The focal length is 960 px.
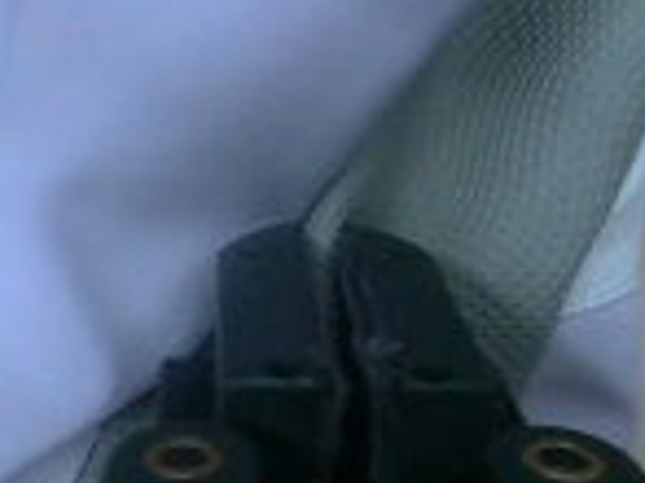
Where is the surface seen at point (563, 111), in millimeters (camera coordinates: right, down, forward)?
(25, -13, 103)

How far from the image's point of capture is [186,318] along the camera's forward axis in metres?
0.094

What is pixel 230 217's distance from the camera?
93 millimetres

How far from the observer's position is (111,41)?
82 mm

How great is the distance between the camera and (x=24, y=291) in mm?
81

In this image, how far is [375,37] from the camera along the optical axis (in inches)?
3.47

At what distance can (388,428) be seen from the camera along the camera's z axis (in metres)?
0.076

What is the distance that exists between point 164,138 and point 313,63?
0.050ft

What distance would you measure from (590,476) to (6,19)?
6.3 centimetres

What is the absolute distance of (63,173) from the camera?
0.081m

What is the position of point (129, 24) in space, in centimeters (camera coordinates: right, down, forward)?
(-1.7, -1.9, 8.2)

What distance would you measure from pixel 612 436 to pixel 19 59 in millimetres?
74

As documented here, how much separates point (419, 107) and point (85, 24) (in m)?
0.038

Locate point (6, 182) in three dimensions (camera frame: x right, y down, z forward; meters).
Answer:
(-0.028, -0.005, 0.081)

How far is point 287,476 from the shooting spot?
0.076 metres

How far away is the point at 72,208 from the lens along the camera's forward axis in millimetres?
81

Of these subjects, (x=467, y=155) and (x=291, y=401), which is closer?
(x=291, y=401)

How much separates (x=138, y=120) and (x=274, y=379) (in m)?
0.026
